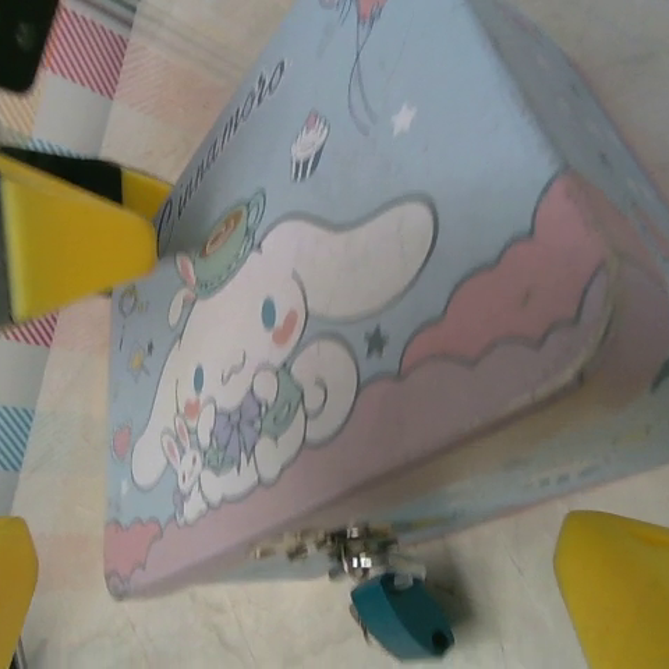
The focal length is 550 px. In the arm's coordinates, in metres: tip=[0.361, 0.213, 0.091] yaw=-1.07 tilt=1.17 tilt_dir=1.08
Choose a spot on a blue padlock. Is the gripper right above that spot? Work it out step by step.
Blue padlock: at (397, 612)
Spot straight below the gripper: (545, 551)
Gap right in the picture ≈ -0.030 m
Gap up in the picture ≈ -0.015 m
Picture right, in the arm's axes = (cos(yaw), sin(yaw)) = (cos(-1.07), sin(-1.07)) = (0.480, -0.877)
Picture up, in the arm's axes = (-sin(yaw), cos(yaw)) = (0.877, 0.480)
Move = gap right × picture right + gap up × picture up = -0.030 × (0.480, -0.877) + (-0.015) × (0.877, 0.480) = (-0.028, 0.019) m
Target = tip + move = (0.361, 0.213) + (-0.028, 0.019) = (0.333, 0.232) m
Distance to move = √((-0.028)² + 0.019²) = 0.034 m
Lined up (within 0.02 m)? 0.034 ≥ 0.02, so no
